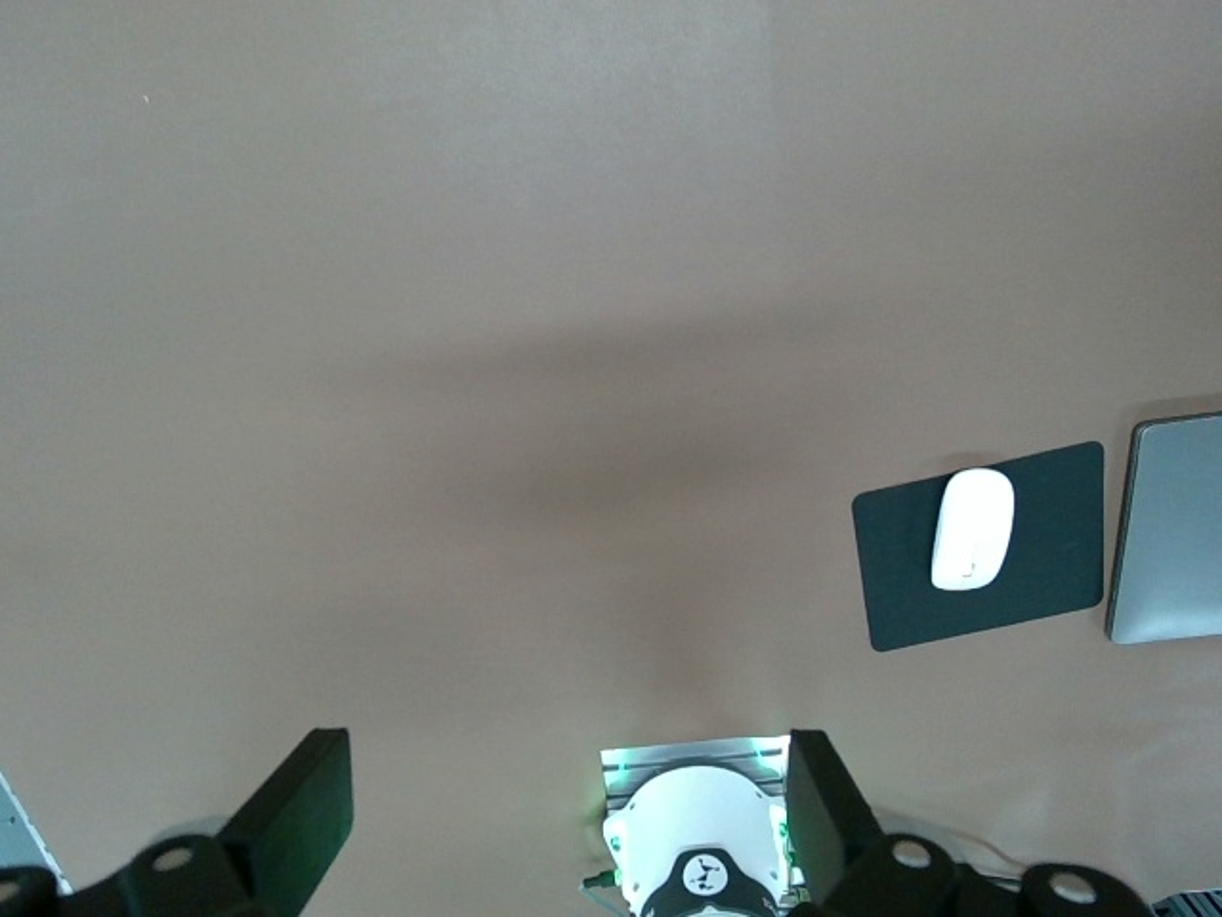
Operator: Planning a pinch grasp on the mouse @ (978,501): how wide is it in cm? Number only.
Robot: 6.0
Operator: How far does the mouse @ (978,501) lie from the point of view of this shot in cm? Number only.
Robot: 58.9
